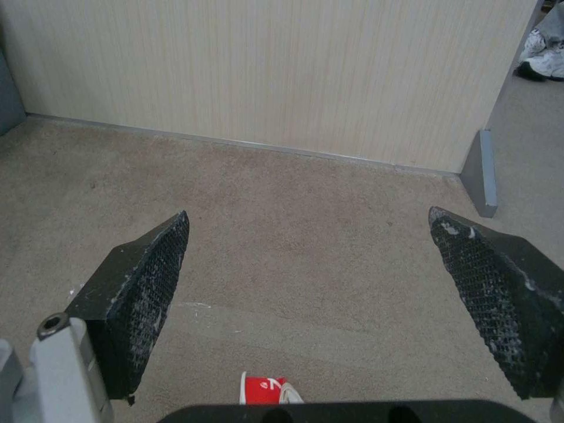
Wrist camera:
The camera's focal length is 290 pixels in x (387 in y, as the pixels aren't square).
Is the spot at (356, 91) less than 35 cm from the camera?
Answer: no
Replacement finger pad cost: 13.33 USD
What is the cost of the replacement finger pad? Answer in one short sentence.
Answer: The replacement finger pad costs 13.33 USD.
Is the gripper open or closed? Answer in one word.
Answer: Open
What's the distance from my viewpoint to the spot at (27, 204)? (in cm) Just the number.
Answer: 55.5
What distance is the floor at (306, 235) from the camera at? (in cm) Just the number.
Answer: 57.8
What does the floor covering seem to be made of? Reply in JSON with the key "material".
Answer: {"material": "carpet"}
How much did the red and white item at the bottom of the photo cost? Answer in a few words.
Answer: Can't tell from the photo.
